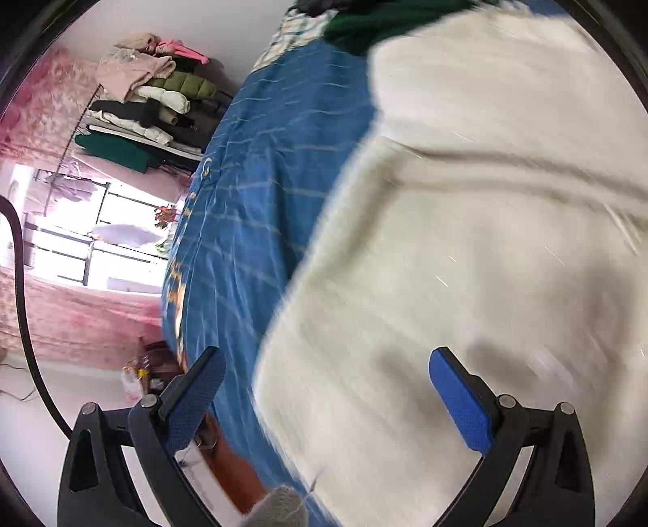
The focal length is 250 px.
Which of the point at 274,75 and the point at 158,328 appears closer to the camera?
the point at 274,75

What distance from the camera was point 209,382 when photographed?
9.0cm

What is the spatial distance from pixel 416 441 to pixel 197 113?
69.77 inches

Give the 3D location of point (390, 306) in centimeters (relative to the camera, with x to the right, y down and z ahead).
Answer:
(4.3, 2.1, 16.2)

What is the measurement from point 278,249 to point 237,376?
0.166 metres

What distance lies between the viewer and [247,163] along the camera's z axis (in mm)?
401

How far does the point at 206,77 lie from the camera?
1.158 meters

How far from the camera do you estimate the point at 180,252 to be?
0.529m

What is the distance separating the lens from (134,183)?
1114mm

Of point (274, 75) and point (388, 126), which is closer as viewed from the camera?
point (388, 126)

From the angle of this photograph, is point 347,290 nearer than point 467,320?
No

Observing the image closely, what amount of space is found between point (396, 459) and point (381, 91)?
1.044ft

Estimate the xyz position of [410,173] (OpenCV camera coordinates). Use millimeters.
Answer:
(66, -78, 175)

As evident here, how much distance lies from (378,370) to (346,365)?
0.97 inches

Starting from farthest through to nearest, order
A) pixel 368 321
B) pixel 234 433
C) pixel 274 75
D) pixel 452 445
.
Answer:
pixel 274 75 → pixel 234 433 → pixel 368 321 → pixel 452 445

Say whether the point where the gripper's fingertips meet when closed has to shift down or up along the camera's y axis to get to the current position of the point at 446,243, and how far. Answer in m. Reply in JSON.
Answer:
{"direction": "up", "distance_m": 0.054}

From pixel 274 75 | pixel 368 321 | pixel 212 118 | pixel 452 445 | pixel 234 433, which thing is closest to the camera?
pixel 452 445

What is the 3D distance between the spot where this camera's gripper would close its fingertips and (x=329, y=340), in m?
0.053

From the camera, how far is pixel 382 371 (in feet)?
0.493

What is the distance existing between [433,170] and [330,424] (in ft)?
0.663

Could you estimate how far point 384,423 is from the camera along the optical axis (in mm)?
136

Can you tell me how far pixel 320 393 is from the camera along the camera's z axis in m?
0.170

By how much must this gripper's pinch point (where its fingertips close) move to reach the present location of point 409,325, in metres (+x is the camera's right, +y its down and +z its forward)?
(0.053, -0.002, 0.019)

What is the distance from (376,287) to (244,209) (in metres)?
0.272

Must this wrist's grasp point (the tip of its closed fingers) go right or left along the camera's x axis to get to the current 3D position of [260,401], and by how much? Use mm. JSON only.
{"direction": "left", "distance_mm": 58}

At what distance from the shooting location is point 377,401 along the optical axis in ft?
0.475

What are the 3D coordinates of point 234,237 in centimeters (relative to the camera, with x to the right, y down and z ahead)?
(-14.1, -5.6, 36.3)
